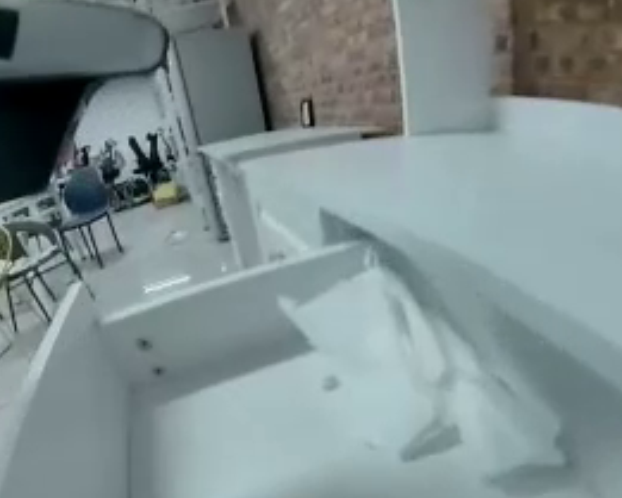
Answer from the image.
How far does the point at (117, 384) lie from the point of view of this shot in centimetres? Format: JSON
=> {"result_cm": 27.7}
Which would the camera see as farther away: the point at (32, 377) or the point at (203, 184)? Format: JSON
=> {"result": "point at (203, 184)"}
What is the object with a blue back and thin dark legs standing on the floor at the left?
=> It is a chair.
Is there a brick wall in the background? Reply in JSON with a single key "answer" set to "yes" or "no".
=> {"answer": "yes"}
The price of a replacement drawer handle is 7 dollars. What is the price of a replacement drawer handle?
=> A replacement drawer handle costs 7 dollars.
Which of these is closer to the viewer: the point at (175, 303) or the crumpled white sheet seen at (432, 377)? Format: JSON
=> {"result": "crumpled white sheet seen at (432, 377)"}
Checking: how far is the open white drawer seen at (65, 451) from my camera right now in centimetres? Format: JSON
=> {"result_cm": 15.0}
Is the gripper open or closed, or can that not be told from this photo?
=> It can't be clearly told from this photo whether the gripper is open or closed.
